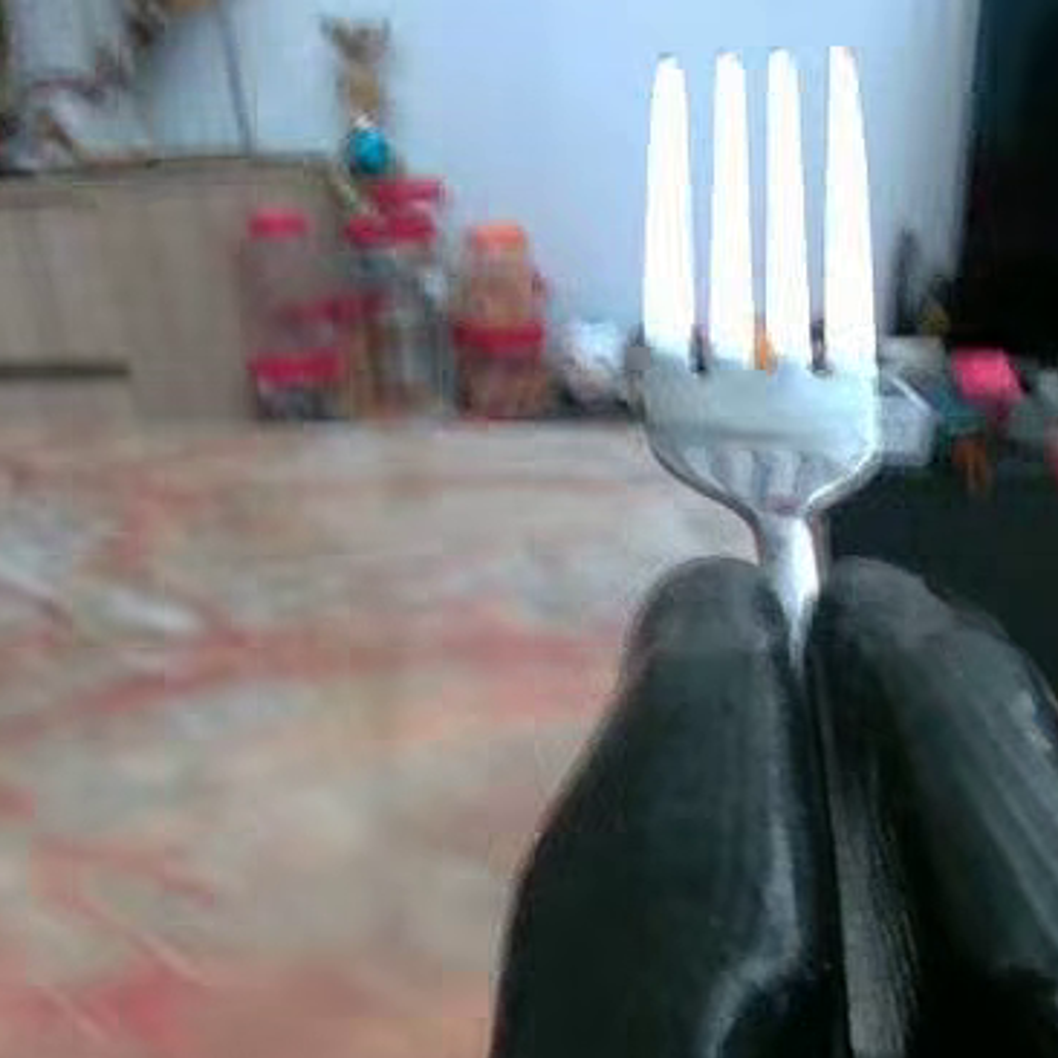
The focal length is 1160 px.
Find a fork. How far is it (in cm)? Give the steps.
Pixel: (764, 432)
Endpoints: (648, 354), (874, 354)
Size in the image = 874 − 648 = 226 px
True size ≈ 2.3 cm
Distance from the camera = focal length × true size / size in the image = 1160 × 2.3 / 226 = 11.8 cm
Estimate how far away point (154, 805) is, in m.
0.394
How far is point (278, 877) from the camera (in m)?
0.354
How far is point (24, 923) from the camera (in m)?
0.333
